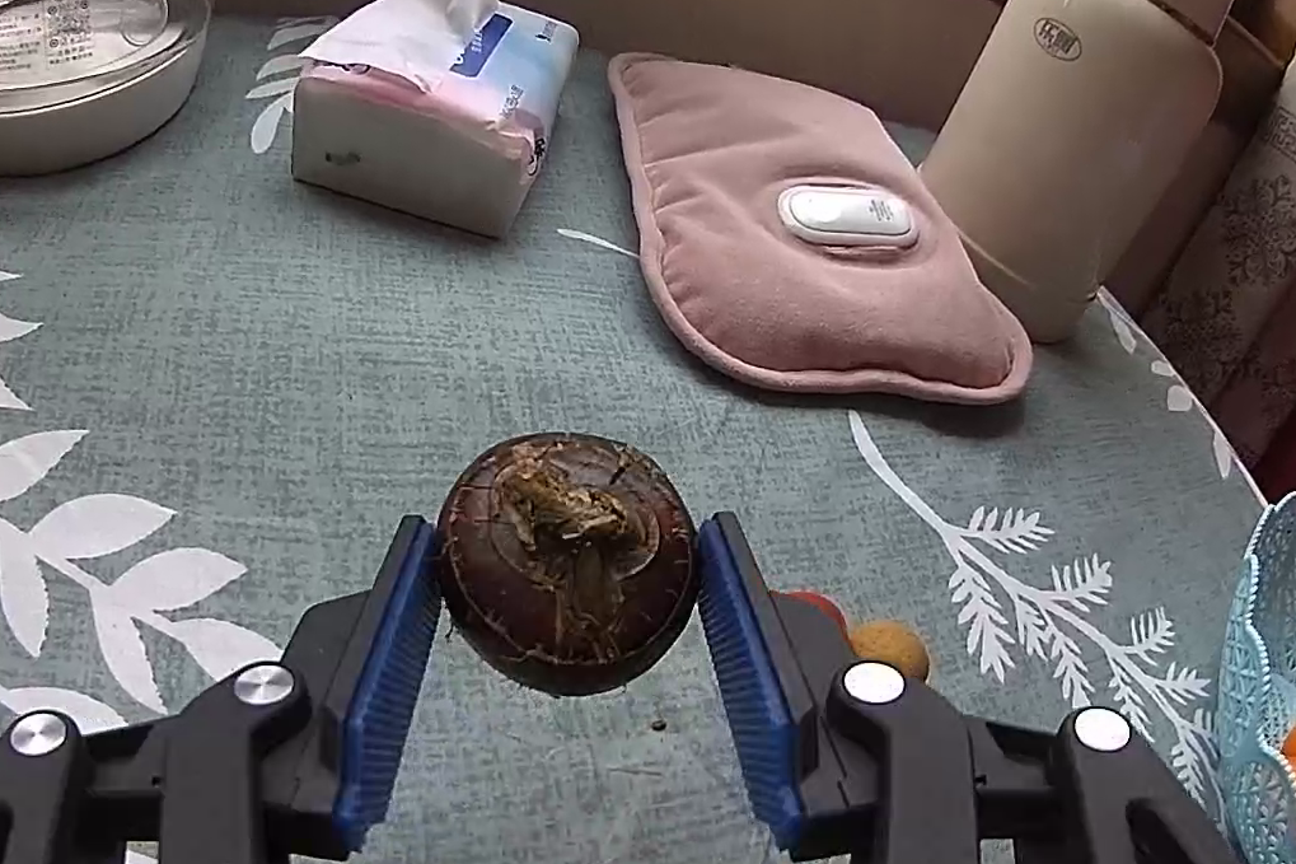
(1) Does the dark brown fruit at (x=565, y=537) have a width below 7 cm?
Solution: yep
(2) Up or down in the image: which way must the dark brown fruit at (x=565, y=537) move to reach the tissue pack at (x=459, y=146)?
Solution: up
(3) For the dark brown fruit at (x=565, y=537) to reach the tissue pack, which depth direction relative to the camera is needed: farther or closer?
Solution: farther
